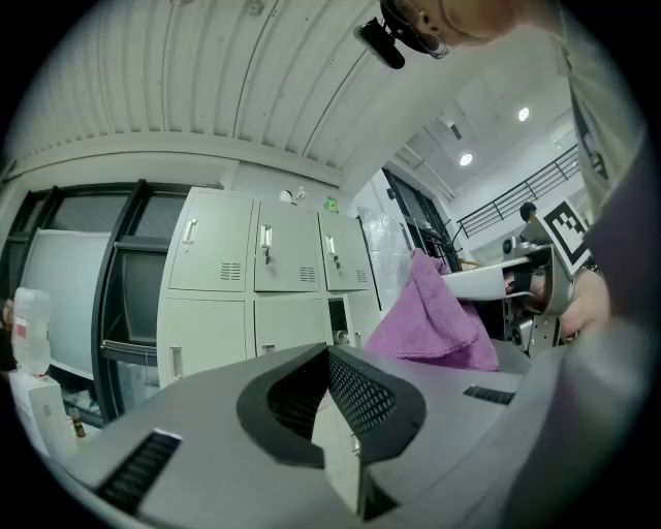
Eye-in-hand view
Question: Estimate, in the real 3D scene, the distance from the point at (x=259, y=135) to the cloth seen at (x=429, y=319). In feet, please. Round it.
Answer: 6 ft

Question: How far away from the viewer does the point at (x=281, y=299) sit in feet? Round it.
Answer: 2 ft

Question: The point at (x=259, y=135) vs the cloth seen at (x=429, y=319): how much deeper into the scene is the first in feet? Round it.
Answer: 3 ft

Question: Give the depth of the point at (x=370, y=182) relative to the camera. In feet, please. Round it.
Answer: 7 ft

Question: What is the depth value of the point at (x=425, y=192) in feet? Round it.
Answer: 15 ft

